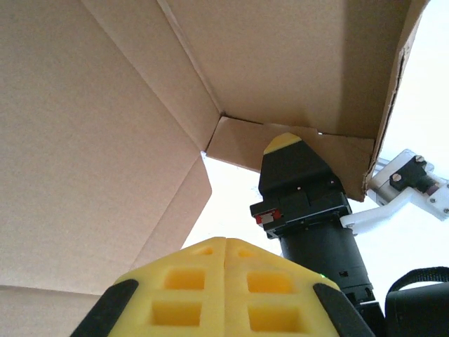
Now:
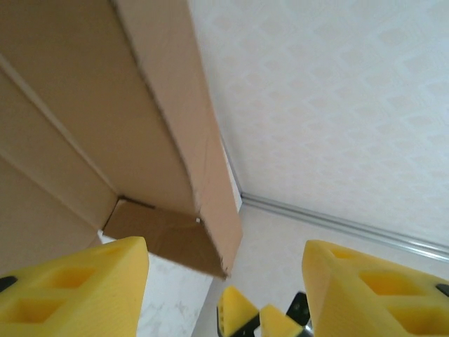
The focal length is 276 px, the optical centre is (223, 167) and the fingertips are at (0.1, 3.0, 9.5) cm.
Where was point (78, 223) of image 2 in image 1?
[182, 137]
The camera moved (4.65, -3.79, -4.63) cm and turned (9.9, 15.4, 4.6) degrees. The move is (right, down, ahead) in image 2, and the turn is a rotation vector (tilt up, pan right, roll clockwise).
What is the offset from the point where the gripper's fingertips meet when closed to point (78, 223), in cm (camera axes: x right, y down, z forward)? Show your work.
In image 1: (182, 137)
Lens distortion: small
Corrected for the turn = (182, 137) rotated by (-9.9, -15.4, -4.6) degrees = (101, 191)
Parallax in y = 191 - 223 = -32 px
Pixels from centre = 191 - 167 = 24 px
Depth = (focal length * move down - pixels from centre * move ahead) / parallax = (276 * (-3.79) - 24 * (-4.63)) / (-32) = (-1046.04 - (-111.12)) / (-32) = -934.92 / (-32) = 29.2 cm
Right of the camera: about -15.5 cm
Down from the camera: about 6.0 cm
From the fingertips = (right, down, depth) - fingertips = (-15.5, 6.0, 29.2) - (0.1, 3.0, 9.5) = (-15.6, 3.0, 19.7) cm
If I closed now, would that point be between the fingertips? no
